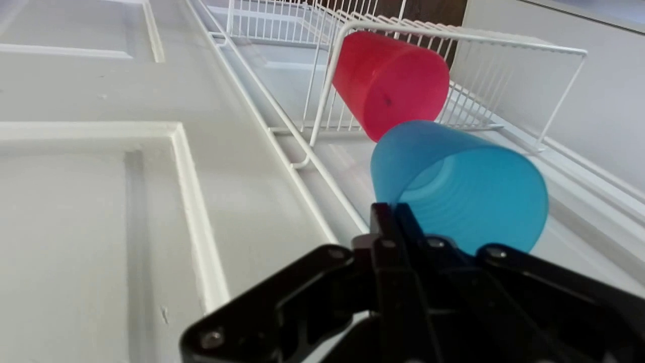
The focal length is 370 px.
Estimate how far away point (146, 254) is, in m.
0.224
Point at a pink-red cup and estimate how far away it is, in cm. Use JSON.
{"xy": [390, 81], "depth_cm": 27.3}
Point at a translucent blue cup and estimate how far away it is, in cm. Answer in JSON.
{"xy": [471, 187], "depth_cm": 20.2}
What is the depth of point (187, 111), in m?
0.373
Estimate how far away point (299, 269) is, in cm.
11.1
